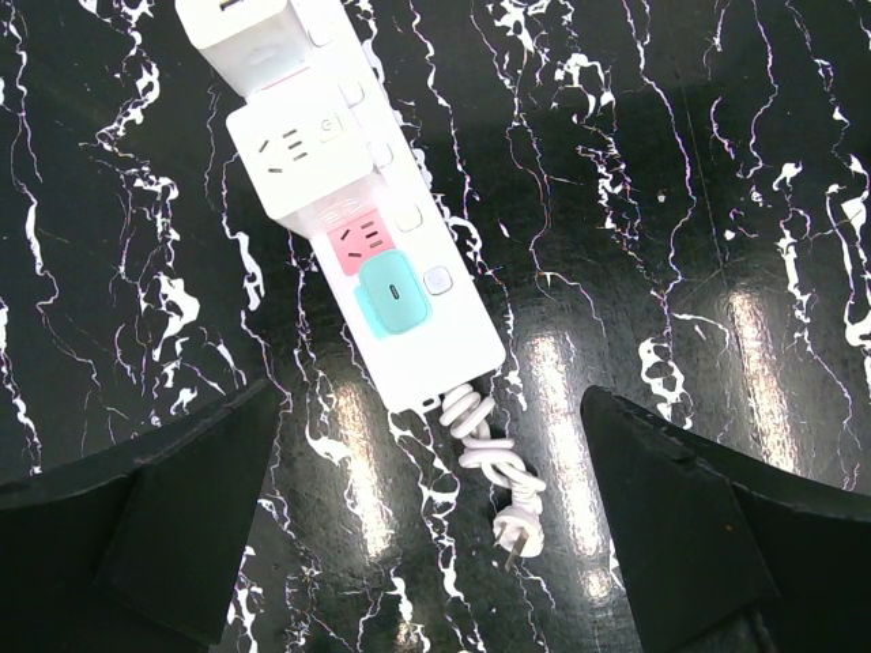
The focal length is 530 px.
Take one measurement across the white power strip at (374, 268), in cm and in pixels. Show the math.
Actual span ≈ 7.8 cm
Edge pixels: (331, 289), (449, 233)
Span in pixels = √((449 − 331)² + (289 − 233)²) = 131 px
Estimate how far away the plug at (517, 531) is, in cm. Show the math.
Actual span ≈ 3.2 cm
Edge pixels: (508, 508), (528, 557)
Span in pixels = √((528 − 508)² + (557 − 508)²) = 53 px
Distance = focal length × actual span ÷ span in pixels = 530 × 3.2 ÷ 53 = 32.0 cm
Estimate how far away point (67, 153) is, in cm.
35.6
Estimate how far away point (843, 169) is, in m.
0.334
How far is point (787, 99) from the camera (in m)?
0.336
